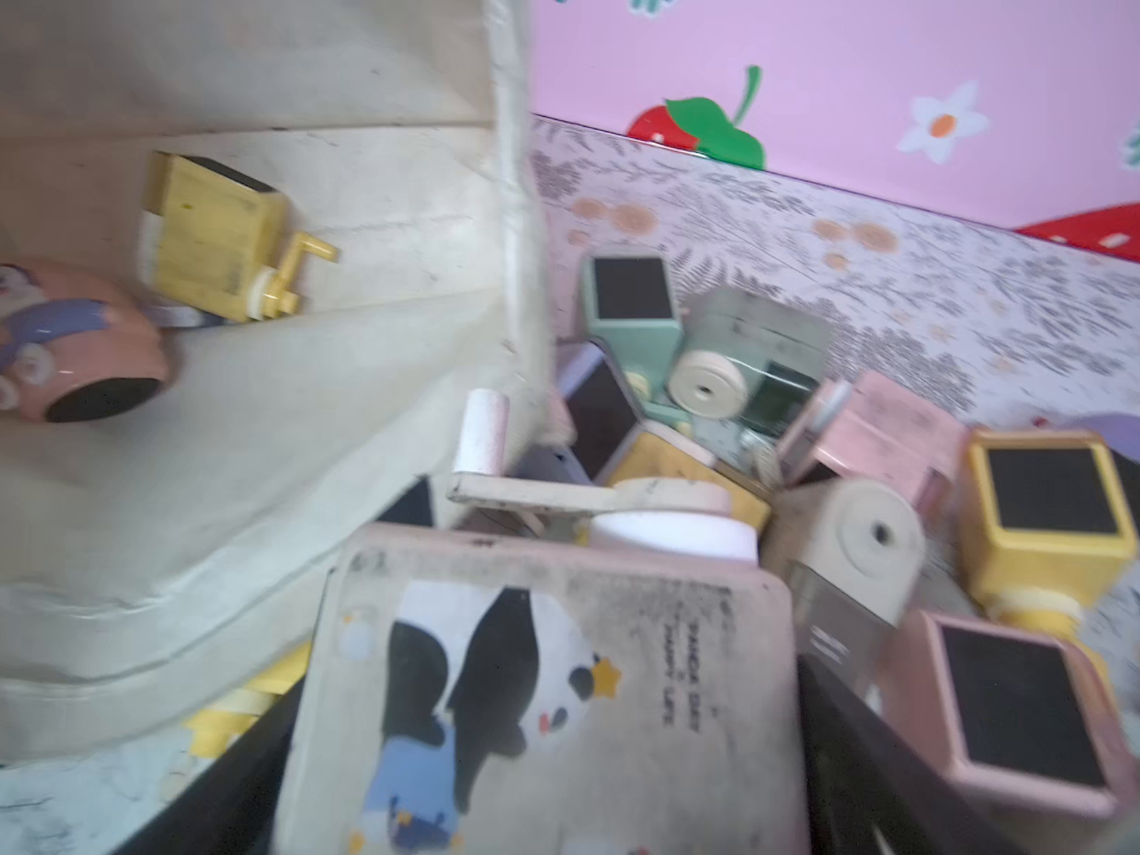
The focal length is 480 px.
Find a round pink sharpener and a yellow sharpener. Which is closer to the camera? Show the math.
Round pink sharpener: pixel (62, 340), depth ≈ 24.9 cm
Yellow sharpener: pixel (218, 236), depth ≈ 29.5 cm
Depths: 24.9 < 29.5
Closer to the camera: round pink sharpener
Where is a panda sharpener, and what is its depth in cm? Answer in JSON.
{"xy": [548, 688], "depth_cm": 6.5}
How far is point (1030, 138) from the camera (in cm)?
41.3
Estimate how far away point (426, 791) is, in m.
0.06
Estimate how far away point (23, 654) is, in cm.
19.7
